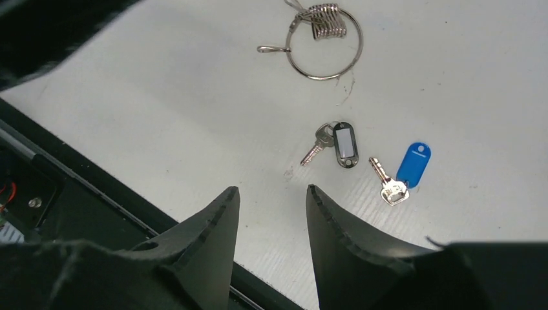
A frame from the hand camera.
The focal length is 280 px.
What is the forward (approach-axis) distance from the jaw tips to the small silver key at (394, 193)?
2.7 inches
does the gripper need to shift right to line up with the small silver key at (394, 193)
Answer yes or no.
Yes
